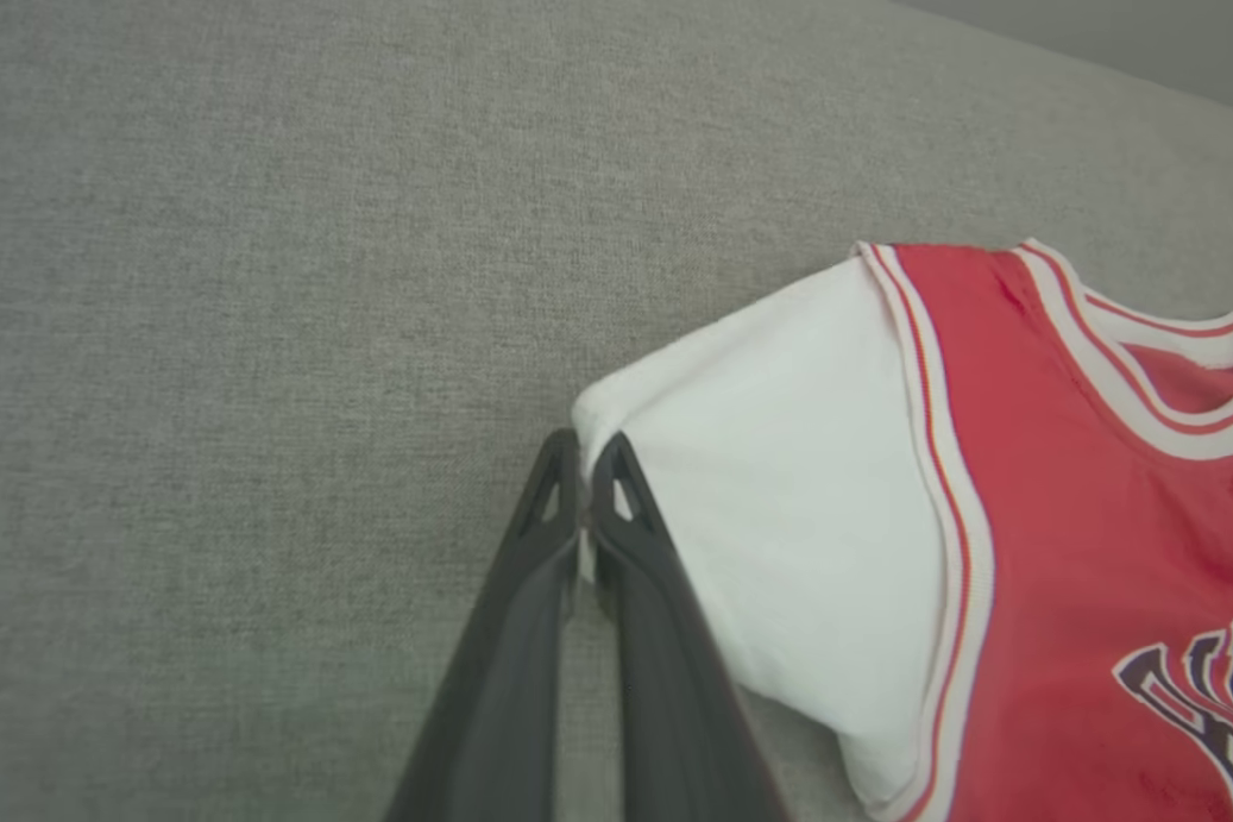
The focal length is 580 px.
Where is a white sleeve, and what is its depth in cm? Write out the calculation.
Location: (759, 411)
Edge pixels: (708, 327), (915, 742)
Size in the image = √((915 - 708)² + (742 - 327)²) = 464 px
Physical size ≈ 11.8 cm
Distance = focal length · physical size / size in the image = 580 · 11.8 / 464 = 14.8 cm
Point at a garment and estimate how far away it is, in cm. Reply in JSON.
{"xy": [1070, 708], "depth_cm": 15.8}
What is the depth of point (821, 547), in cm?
14.8
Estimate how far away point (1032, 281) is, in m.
0.196
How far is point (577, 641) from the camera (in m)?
0.140
